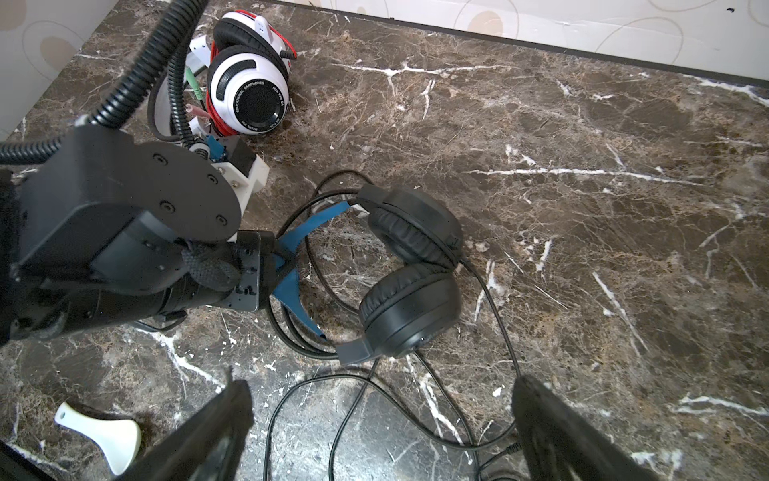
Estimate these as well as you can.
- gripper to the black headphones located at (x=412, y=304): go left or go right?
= right
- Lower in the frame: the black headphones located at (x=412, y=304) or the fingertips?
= the fingertips
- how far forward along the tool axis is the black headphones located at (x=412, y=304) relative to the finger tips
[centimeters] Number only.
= 10
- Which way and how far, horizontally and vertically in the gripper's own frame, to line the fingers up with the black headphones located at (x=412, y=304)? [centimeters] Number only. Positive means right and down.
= 2, 5
